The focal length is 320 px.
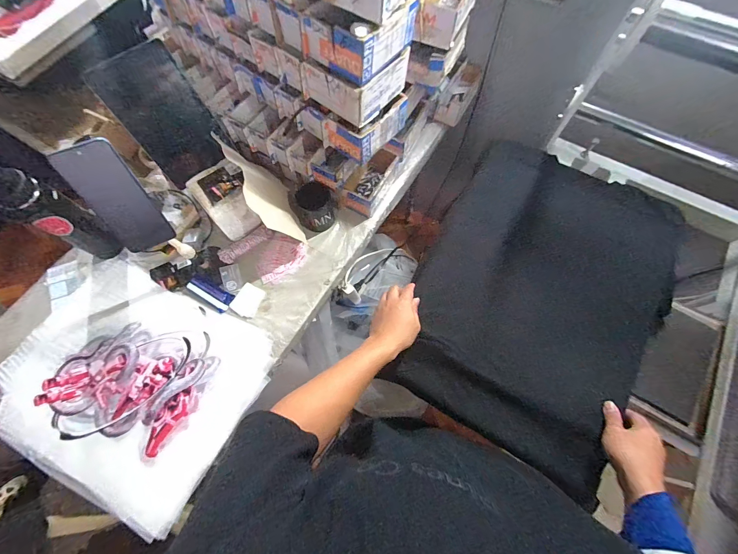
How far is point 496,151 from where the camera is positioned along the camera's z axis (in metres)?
0.76

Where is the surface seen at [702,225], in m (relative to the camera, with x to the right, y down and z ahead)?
(0.907, -0.140, 0.863)

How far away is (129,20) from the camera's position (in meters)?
1.09

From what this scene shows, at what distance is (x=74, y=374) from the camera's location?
0.71 meters

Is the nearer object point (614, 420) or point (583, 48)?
point (614, 420)

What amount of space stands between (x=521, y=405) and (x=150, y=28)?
5.366 feet

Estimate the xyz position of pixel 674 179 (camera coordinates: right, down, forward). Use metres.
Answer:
(0.797, -0.253, 0.827)

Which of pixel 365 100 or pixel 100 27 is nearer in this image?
pixel 365 100

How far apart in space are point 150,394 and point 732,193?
4.631 ft

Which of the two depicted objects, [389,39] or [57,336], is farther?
[57,336]

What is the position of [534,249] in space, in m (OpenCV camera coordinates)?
(0.361, -0.060, 0.690)

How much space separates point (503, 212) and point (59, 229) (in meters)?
0.95

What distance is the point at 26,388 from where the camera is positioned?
27.43 inches

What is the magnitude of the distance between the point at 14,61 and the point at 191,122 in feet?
2.24

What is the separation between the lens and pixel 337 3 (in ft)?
1.64

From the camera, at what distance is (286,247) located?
817 mm

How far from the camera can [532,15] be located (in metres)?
0.83

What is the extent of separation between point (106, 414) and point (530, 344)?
2.909ft

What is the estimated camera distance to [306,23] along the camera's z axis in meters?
0.52

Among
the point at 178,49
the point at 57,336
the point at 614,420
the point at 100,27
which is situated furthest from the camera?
the point at 100,27

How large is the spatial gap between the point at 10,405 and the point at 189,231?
523 mm

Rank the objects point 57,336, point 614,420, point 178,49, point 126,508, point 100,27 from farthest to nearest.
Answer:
point 100,27
point 178,49
point 57,336
point 126,508
point 614,420

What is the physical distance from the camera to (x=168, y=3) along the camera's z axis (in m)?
0.72
